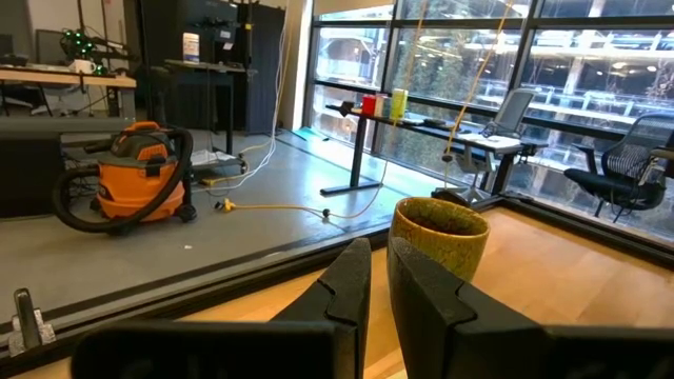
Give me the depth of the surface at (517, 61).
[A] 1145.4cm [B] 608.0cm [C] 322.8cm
[C] 322.8cm
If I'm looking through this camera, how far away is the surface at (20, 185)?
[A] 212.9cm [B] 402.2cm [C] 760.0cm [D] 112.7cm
[A] 212.9cm
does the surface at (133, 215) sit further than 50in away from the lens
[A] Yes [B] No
[A] Yes
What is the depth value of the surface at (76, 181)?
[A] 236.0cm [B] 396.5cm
[A] 236.0cm
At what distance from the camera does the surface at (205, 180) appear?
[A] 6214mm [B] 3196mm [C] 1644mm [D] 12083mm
[B] 3196mm
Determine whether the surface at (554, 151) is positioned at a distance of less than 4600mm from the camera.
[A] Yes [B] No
[A] Yes
